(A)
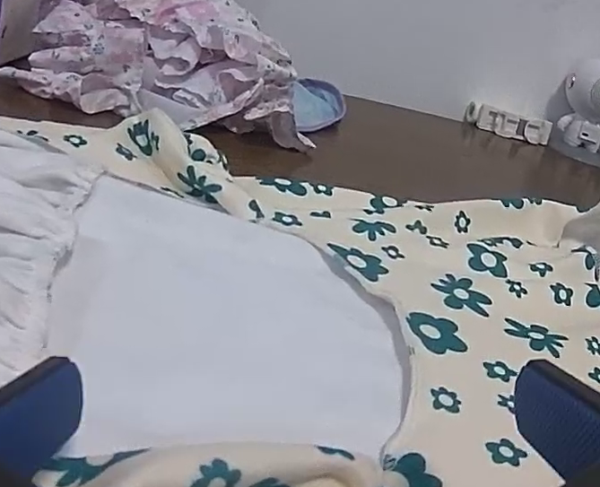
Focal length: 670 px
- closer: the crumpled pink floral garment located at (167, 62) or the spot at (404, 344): the spot at (404, 344)
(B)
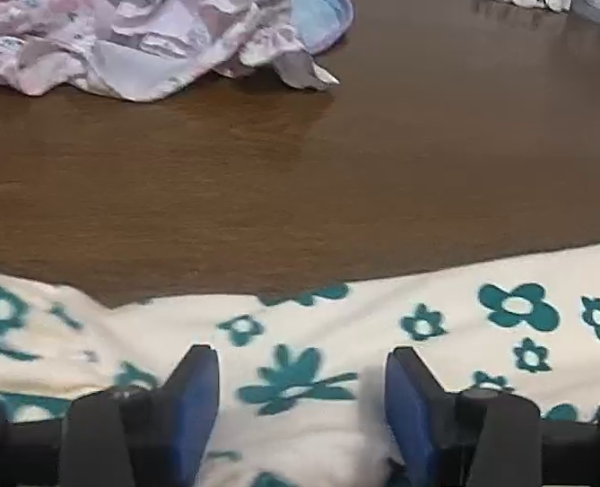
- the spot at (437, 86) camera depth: 41.0 cm
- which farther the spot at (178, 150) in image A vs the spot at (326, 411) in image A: the spot at (178, 150) in image A
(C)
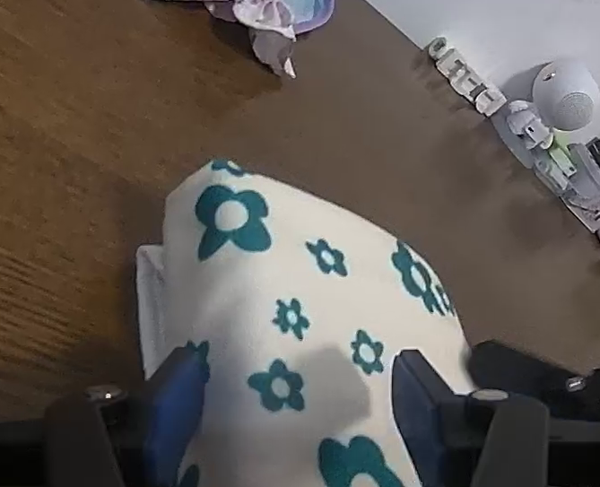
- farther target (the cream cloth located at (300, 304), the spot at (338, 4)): the spot at (338, 4)
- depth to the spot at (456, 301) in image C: 39.6 cm
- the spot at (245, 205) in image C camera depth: 19.3 cm
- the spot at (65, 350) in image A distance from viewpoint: 21.1 cm
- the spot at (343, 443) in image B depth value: 14.4 cm
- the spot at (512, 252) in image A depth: 38.5 cm
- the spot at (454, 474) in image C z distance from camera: 10.7 cm
